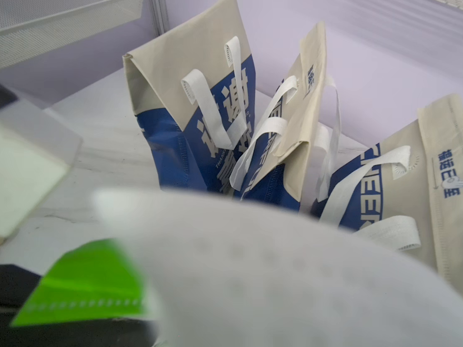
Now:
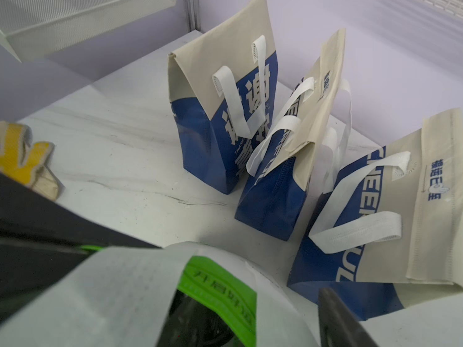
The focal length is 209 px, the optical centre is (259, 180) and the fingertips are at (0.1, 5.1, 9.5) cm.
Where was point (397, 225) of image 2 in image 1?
[413, 232]
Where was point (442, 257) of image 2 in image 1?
out of view
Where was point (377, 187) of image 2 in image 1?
[378, 188]
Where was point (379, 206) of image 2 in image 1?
[384, 210]
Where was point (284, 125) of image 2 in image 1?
[269, 127]
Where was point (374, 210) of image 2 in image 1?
[379, 215]
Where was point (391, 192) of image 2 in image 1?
[396, 193]
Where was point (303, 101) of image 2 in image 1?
[287, 102]
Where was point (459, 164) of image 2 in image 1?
out of view
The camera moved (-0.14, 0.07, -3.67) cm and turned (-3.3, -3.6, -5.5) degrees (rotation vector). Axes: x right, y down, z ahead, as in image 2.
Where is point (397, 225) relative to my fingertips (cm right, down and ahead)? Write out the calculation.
Match in image 1: (413, 232)
Lens distortion: small
With the camera's turn undone = (413, 232) rotated by (3.3, 3.6, 5.5) degrees = (426, 237)
Shift in x = 426 - 397 = 29 px
Pixels from centre = 426 - 259 = 167 px
Depth = (focal length · move right - pixels from centre · move ahead) / shift = (209 · (-0.14) - 167 · (-3.67)) / 29 = (-29.26 - (-612.89)) / 29 = 583.63 / 29 = 20.1 cm
Right of the camera ≈ 13.3 cm
Down from the camera ≈ 4.1 cm
From the fingertips = (right, down, depth) - fingertips = (13.3, 4.1, 20.1) - (0.1, 5.1, 9.5) = (13.2, -1.0, 10.6) cm
Would closing now pinch that exact spot? no
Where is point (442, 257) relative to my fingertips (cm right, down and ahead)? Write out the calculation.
Match in image 1: out of view, so can't triangulate
Depth by eye ≈ 15.0 cm
Right of the camera ≈ 13.1 cm
Down from the camera ≈ 5.2 cm
From the fingertips = (right, down, depth) - fingertips = (13.1, 5.2, 15.0) - (0.1, 5.1, 9.5) = (13.0, 0.1, 5.5) cm
Would closing now pinch that exact spot? no
